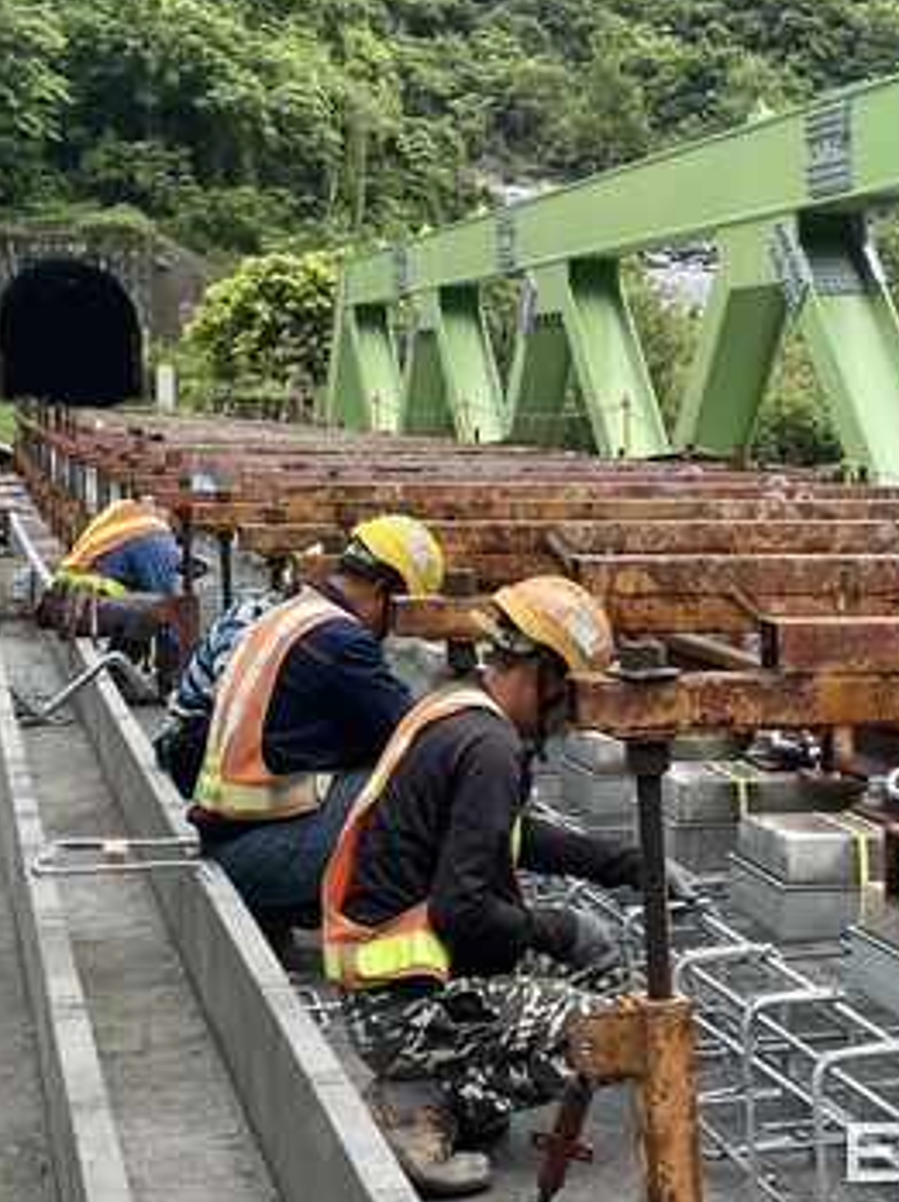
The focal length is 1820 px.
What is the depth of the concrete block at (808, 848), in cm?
397.5
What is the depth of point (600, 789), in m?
5.355
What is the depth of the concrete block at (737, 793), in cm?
463.3
